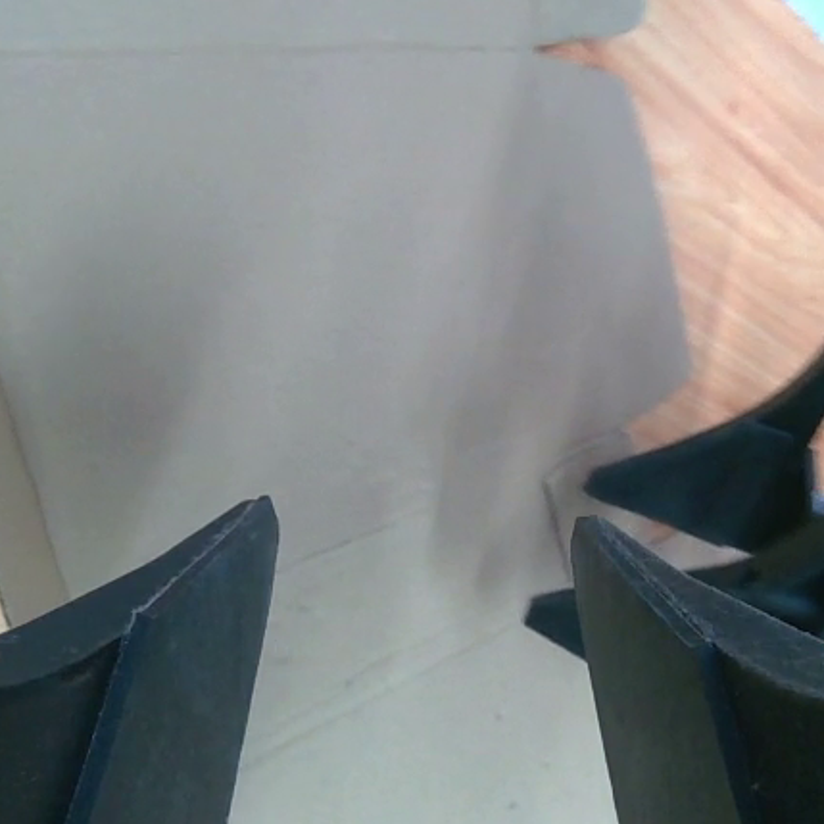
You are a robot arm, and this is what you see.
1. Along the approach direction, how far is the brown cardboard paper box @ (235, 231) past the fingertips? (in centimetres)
The brown cardboard paper box @ (235, 231): 14.0cm.
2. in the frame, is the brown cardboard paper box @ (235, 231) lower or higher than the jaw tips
The brown cardboard paper box @ (235, 231) is higher in the frame.
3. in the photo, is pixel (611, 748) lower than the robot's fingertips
Yes.
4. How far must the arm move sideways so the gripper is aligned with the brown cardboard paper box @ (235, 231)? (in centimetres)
Best guess: 6.9cm to the left.
